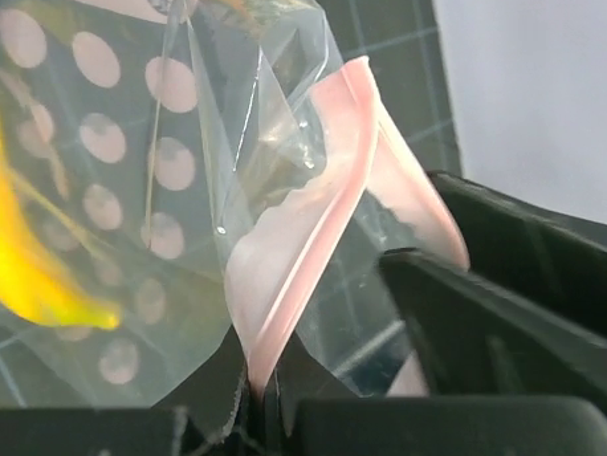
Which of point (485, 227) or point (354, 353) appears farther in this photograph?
point (354, 353)

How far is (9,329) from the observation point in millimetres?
336

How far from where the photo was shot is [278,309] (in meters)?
0.110

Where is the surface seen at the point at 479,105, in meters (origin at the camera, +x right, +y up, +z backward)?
(0.223, 0.156, -0.686)

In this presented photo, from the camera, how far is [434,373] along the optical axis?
0.167 metres

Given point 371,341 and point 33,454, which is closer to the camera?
point 33,454

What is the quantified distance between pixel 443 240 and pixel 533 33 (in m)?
0.546

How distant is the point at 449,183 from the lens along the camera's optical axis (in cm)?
17.0

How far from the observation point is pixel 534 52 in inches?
24.39

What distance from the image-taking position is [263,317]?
11.2cm

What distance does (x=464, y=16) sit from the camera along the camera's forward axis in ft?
2.123

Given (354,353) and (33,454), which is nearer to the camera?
(33,454)

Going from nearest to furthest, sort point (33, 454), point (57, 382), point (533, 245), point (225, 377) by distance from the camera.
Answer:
1. point (33, 454)
2. point (225, 377)
3. point (533, 245)
4. point (57, 382)

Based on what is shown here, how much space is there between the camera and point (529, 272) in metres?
0.177

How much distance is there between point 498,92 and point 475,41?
68 millimetres

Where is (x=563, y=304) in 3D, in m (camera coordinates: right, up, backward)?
(0.087, -0.026, -0.178)

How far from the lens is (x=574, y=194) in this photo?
0.654 metres

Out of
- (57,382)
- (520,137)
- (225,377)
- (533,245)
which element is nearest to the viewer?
(225,377)

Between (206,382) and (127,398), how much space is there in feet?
1.074

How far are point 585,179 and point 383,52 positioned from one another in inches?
11.37

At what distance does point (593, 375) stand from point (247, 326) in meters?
0.088

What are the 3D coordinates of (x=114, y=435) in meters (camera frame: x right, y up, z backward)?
(-0.012, -0.013, -0.032)
